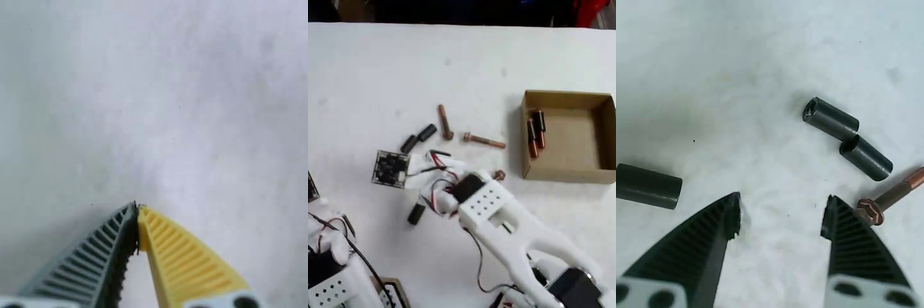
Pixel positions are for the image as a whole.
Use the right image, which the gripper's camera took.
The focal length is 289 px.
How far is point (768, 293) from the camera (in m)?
0.179
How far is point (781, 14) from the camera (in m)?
0.188
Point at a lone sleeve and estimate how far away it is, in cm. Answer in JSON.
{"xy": [645, 186], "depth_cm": 14.5}
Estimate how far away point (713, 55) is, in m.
0.172
